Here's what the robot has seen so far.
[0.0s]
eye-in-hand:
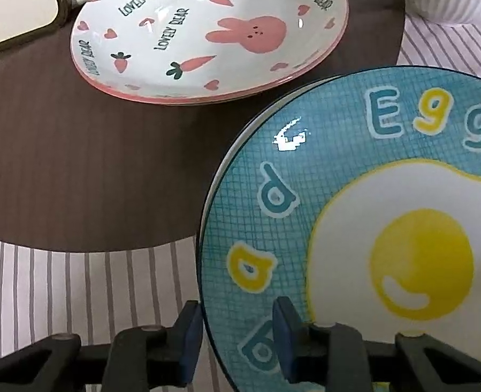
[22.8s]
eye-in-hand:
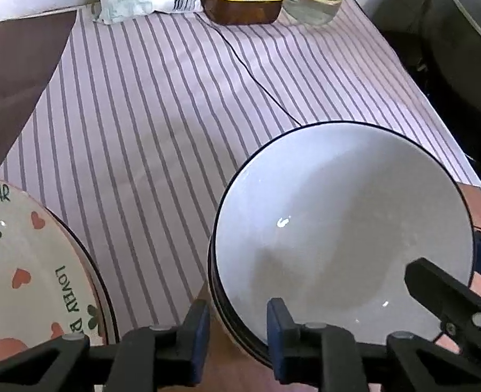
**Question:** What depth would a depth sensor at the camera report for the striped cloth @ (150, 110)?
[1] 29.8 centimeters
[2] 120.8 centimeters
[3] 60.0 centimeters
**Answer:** 1

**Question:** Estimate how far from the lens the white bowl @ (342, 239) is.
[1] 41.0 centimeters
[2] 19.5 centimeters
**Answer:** 2

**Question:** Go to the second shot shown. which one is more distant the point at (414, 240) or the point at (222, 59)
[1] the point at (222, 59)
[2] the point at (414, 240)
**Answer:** 1

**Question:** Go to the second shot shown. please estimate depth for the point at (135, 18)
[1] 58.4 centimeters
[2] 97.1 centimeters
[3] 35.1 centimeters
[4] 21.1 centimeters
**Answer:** 3

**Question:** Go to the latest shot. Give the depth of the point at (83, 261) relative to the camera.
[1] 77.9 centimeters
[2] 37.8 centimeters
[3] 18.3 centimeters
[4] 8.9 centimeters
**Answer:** 3

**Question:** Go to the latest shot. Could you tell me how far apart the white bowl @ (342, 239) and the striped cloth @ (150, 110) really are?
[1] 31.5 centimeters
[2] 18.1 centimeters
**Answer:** 2

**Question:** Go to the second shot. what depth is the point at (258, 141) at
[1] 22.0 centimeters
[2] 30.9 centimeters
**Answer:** 2

